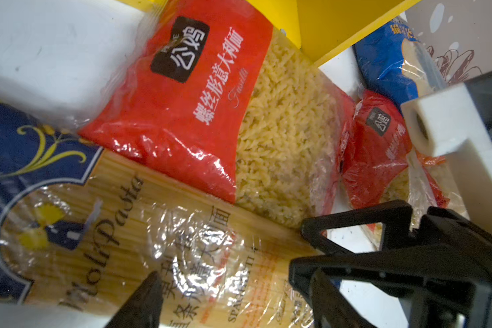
* **pack (x, y):** column 124, row 221
